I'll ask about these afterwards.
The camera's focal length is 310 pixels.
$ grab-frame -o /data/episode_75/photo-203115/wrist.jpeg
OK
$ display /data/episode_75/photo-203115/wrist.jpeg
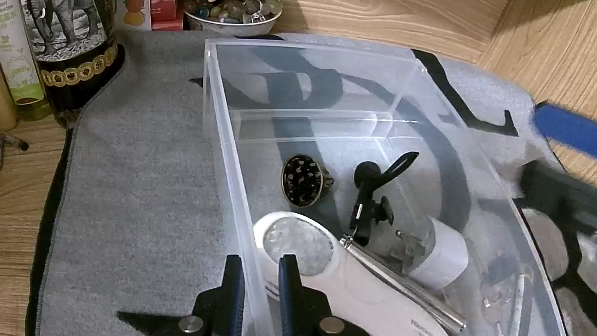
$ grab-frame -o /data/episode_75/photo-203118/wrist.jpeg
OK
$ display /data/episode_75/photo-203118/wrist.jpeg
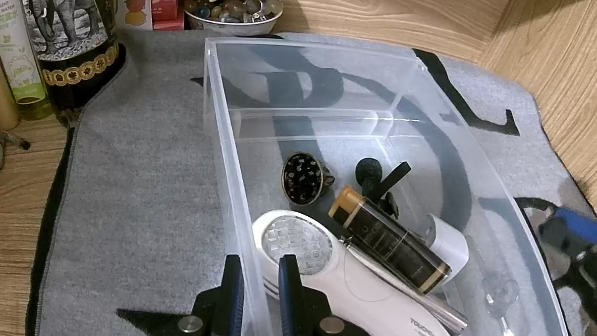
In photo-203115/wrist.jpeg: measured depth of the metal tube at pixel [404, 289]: 6.0 inches
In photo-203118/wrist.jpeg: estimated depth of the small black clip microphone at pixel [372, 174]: 8.1 inches
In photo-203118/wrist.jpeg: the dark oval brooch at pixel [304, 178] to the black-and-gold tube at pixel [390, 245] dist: 2.7 inches
